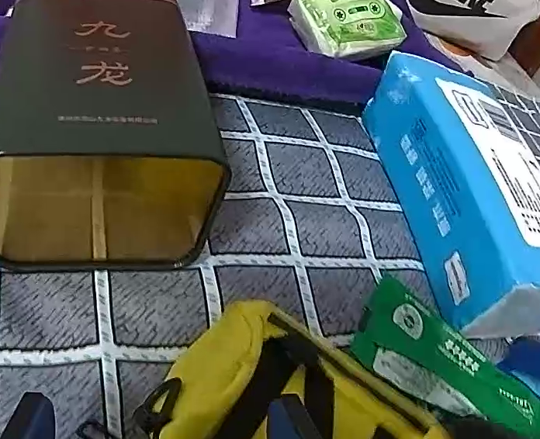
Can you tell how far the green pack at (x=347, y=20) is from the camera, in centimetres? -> 32.0 centimetres.
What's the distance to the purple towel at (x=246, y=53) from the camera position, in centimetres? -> 25.3 centimetres.
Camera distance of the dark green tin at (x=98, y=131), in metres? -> 0.135 metres.
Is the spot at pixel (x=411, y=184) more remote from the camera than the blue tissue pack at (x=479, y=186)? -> Yes.
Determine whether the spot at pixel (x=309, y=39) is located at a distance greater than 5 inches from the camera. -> Yes.
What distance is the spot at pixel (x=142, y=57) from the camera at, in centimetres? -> 16.7 centimetres.
